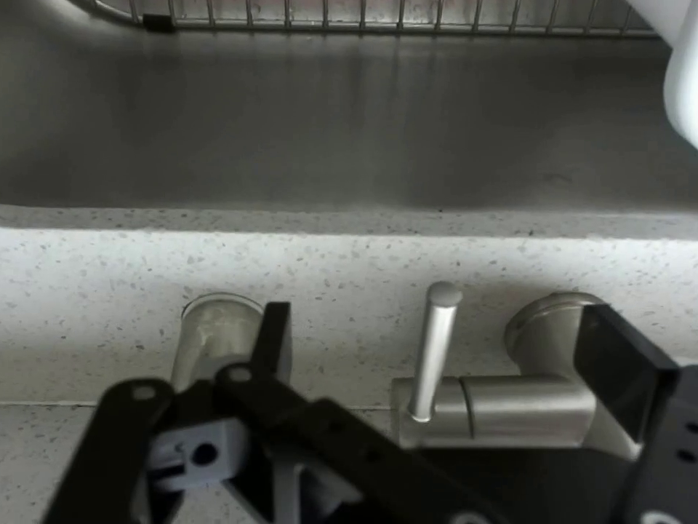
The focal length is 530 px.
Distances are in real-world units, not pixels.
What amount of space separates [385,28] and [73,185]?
249 mm

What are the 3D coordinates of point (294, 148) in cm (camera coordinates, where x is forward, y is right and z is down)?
(29.1, -3.0, -6.2)

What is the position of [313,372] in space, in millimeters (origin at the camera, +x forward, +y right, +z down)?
(291, -20, 60)

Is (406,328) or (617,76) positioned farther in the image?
(617,76)

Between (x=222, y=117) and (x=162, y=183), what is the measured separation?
2.72 inches

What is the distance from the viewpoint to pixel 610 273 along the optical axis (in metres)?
0.249

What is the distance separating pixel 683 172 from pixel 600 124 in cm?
5.5

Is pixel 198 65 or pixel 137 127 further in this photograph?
pixel 198 65

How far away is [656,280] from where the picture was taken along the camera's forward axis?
25.2cm

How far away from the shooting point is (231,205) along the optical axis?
0.252m

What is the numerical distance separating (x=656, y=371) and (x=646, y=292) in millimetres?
148

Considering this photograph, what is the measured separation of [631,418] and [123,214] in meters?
0.206

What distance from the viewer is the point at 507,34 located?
1.301 ft

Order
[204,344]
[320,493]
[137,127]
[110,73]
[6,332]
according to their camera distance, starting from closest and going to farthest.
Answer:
[320,493] → [204,344] → [6,332] → [137,127] → [110,73]

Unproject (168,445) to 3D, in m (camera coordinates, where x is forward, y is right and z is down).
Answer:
(0.101, -0.035, 0.035)

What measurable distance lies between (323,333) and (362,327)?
0.020m

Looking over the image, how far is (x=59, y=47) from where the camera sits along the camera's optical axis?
344mm

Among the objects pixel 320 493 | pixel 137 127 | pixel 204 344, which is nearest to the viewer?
pixel 320 493

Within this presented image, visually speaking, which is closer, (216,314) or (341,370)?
(216,314)

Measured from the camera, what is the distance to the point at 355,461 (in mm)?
83

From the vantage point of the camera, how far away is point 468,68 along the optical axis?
36.6 centimetres

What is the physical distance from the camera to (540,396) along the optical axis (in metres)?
0.219

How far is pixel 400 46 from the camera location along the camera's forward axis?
386mm
